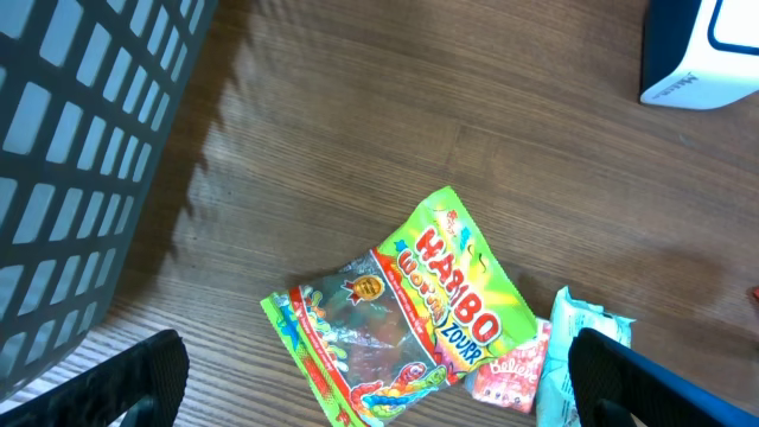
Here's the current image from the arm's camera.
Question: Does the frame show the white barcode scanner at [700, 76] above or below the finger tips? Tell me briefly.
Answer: In the frame, the white barcode scanner at [700, 76] is above the finger tips.

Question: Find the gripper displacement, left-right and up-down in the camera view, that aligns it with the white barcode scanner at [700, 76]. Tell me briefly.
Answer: Approximately 26.1 cm to the right and 3.7 cm up.

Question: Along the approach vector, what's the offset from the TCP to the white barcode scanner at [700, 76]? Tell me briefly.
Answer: 25.9 cm along the approach axis.

